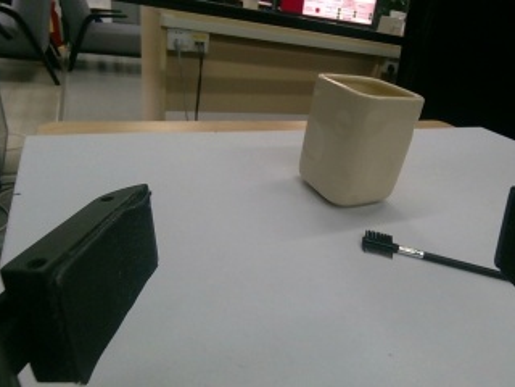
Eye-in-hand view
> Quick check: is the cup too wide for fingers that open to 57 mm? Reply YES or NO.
YES
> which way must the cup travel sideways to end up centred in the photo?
left
